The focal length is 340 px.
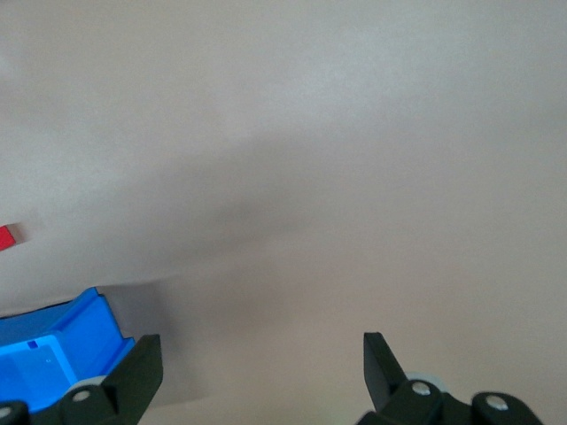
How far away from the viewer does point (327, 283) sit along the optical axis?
1.988 ft

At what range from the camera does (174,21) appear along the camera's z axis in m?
0.49

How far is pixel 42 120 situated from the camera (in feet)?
1.76

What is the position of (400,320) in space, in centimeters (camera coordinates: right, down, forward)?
(20.9, 19.4, 62.3)

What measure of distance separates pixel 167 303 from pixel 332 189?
0.36 meters

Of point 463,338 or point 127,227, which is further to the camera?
point 463,338

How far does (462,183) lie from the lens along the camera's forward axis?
1.809 feet

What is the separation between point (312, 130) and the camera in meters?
0.53

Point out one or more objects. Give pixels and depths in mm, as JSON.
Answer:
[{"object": "blue bin", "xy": [84, 324], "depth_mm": 548}, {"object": "red cube", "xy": [8, 238], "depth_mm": 585}]

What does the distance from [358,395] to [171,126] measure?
607mm

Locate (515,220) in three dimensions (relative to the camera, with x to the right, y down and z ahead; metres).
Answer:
(0.383, 0.010, 0.566)

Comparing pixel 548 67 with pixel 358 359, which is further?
pixel 358 359

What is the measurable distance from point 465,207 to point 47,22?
0.70 m

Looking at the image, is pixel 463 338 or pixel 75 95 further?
pixel 463 338

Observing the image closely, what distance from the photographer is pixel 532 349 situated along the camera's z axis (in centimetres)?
63.6

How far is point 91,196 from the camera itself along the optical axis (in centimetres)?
56.9

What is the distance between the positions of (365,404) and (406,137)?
1.704 ft

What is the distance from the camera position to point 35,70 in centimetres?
51.5
